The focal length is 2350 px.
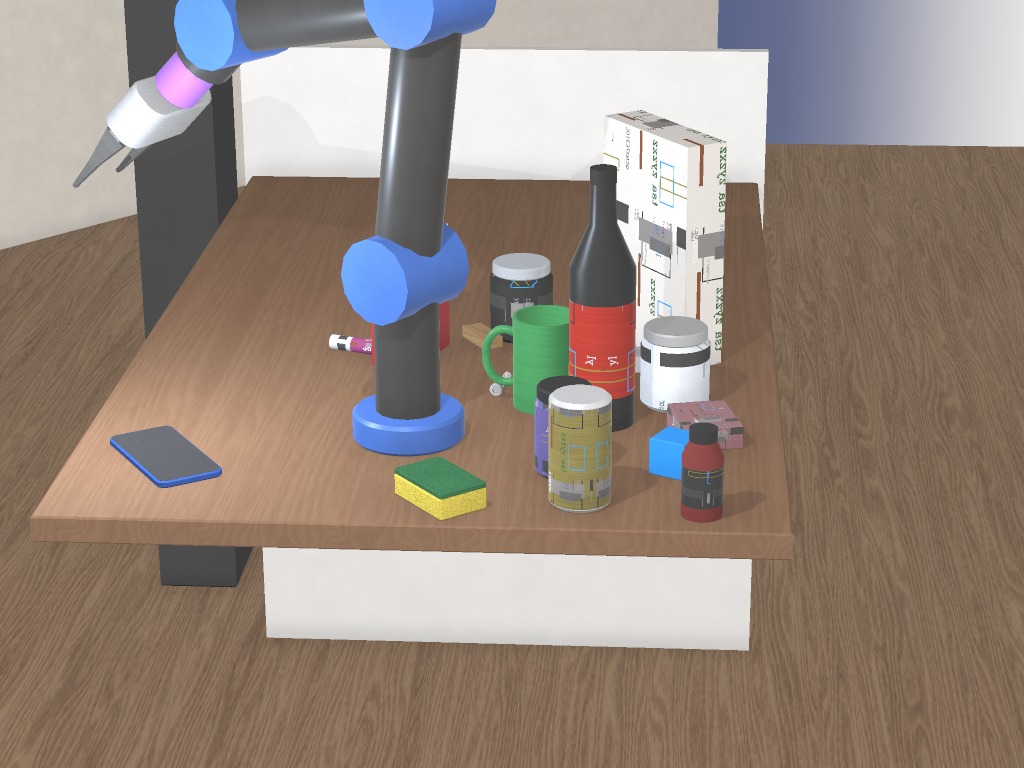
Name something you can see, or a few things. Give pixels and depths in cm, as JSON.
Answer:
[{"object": "box", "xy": [671, 217], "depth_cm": 282.5}, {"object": "battery", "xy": [350, 344], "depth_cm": 292.8}]

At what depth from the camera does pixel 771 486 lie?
8.295ft

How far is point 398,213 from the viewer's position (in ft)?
8.316

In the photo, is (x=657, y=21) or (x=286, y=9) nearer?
(x=286, y=9)

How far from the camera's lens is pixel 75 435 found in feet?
15.995

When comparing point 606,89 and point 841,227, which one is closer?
point 606,89

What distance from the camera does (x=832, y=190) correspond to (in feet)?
21.598

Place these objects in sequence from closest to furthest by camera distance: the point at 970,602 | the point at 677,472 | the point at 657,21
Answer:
1. the point at 677,472
2. the point at 970,602
3. the point at 657,21

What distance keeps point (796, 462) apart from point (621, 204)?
6.194 feet

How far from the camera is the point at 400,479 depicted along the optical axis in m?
2.496

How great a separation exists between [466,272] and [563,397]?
24.2cm

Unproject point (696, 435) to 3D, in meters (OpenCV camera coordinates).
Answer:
(0.189, 0.053, 2.415)

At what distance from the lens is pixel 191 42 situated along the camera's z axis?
2.703 meters

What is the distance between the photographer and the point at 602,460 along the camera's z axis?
8.035 ft

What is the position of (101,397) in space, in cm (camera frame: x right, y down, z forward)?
(-88.7, 2.9, 508.3)

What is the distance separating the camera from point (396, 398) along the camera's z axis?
2.616m

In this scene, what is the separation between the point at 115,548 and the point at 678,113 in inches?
55.80

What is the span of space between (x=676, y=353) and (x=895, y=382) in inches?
99.45
